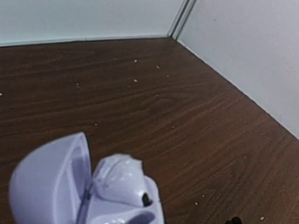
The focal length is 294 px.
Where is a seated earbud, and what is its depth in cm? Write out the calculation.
Position in the image: (123, 181)
Edge pixels: (95, 175), (145, 183)
Apparent span = sqrt((145 - 95)^2 + (183 - 175)^2) = 51 px
True span ≈ 1.4 cm
Distance = focal length * true span / apparent span = 294 * 1.4 / 51 = 8.1 cm
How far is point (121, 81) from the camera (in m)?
0.583
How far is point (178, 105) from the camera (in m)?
0.588
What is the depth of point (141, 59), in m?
0.697
